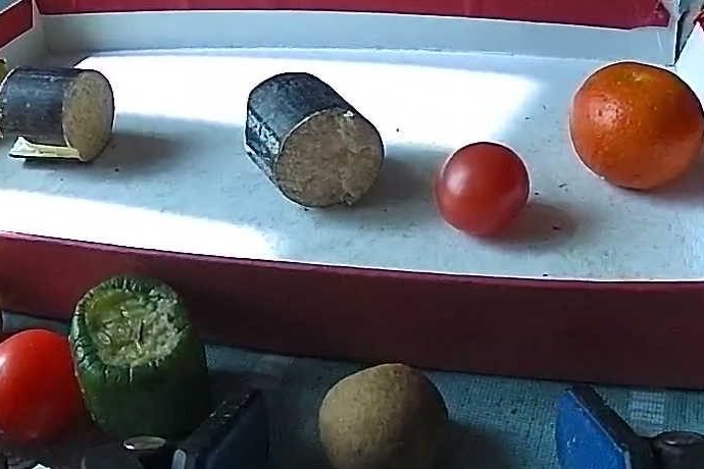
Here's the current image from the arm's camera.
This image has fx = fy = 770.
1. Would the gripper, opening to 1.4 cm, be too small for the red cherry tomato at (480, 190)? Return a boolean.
True
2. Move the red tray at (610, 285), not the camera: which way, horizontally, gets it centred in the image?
Left
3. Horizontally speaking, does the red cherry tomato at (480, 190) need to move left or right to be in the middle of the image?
Left
